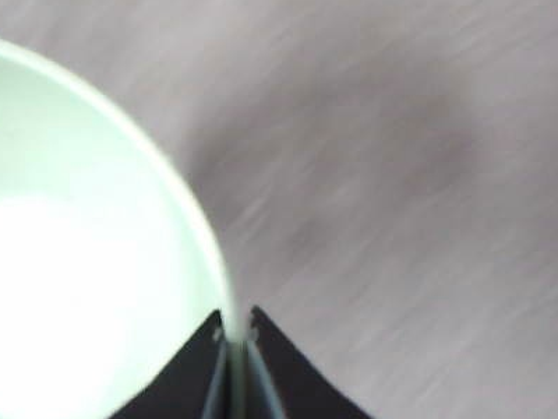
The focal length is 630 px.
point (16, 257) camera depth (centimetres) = 16.8
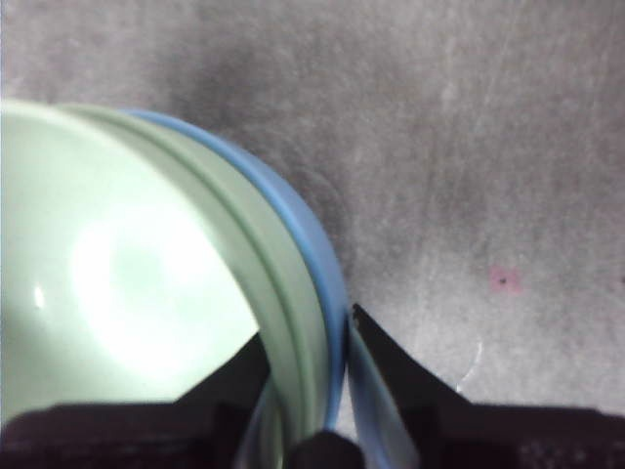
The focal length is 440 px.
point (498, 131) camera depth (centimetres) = 15.6
